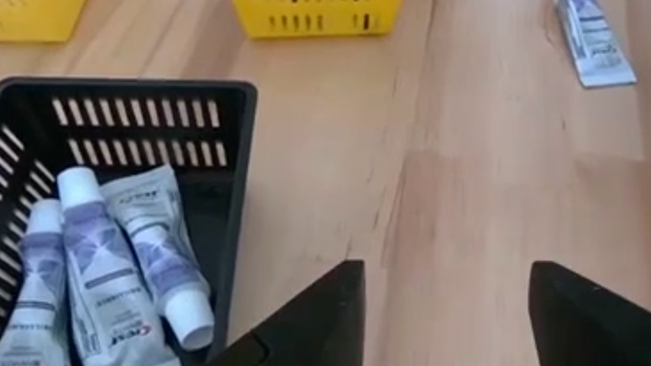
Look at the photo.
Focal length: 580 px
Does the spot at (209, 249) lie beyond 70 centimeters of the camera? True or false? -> false
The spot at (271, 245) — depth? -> approximately 27.9 centimeters
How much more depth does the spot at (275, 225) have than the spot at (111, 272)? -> approximately 3.9 centimeters
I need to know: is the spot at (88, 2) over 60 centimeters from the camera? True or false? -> false
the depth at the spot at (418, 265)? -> approximately 27.0 centimeters
